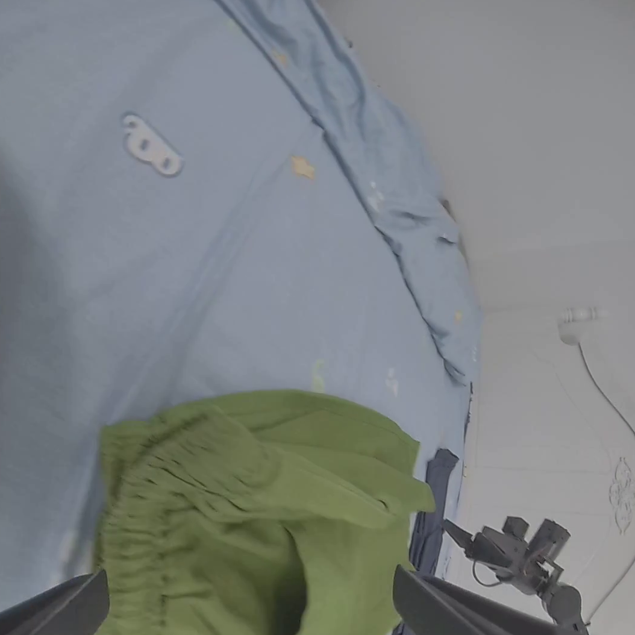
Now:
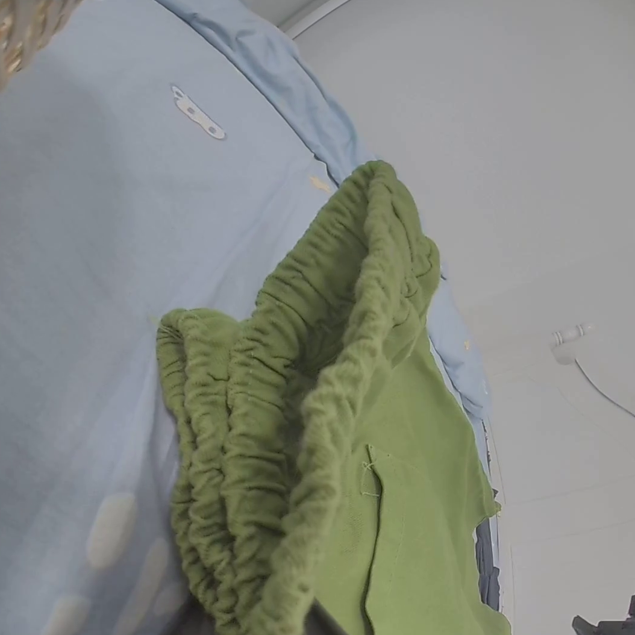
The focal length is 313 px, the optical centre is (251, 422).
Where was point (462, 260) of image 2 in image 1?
[489, 210]
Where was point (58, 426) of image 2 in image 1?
[55, 503]
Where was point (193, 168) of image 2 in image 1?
[133, 245]
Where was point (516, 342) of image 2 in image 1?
[526, 308]
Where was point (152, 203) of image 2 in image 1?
[93, 319]
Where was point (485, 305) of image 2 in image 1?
[505, 260]
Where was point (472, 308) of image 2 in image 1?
[491, 261]
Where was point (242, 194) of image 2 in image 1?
[185, 249]
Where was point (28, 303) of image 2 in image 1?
[27, 443]
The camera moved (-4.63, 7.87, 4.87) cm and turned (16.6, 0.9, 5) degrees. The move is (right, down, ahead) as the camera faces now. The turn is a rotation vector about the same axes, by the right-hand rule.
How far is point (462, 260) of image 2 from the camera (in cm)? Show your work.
Match in image 1: (489, 210)
Lens distortion: too large to triangulate
Depth by eye ≈ 127.9 cm
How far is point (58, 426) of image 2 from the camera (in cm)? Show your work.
Match in image 1: (55, 503)
Lens distortion: too large to triangulate
Depth by eye ≈ 6.0 cm
